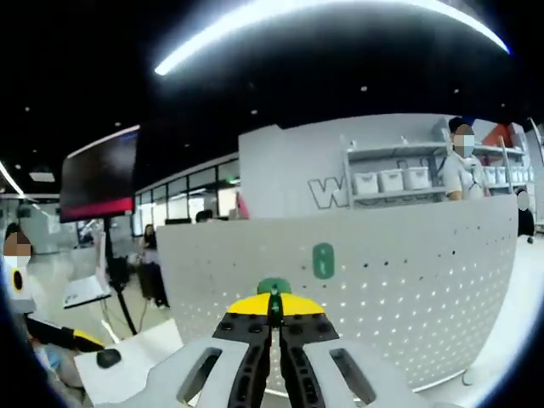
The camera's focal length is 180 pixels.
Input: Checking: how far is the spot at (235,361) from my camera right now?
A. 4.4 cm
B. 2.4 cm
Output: A
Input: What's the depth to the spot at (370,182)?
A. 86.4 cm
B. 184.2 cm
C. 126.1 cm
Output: B
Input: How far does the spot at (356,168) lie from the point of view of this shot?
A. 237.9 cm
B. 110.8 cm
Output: A
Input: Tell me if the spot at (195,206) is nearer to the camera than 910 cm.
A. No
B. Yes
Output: B
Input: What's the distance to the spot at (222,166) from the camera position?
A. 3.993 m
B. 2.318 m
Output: A
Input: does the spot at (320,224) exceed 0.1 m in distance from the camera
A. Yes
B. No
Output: A
